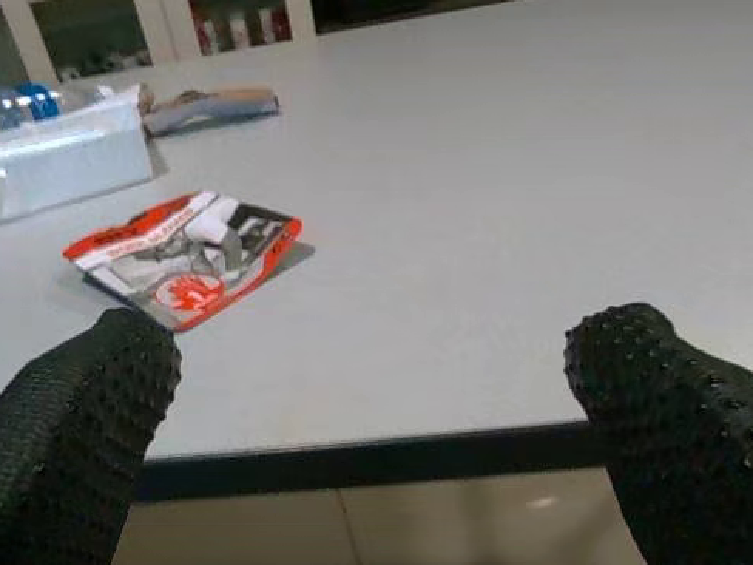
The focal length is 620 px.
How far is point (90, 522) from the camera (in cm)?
7.1
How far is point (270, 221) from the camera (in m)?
0.265
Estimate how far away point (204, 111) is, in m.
0.461
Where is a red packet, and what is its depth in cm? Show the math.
Location: (182, 257)
Edges: (111, 294), (289, 215)
Span in pixels = √((289 − 111)² + (294 − 215)²) = 195 px
Actual span ≈ 7.8 cm
Distance = focal length × actual span / span in pixels = 620 × 7.8 / 195 = 24.8 cm
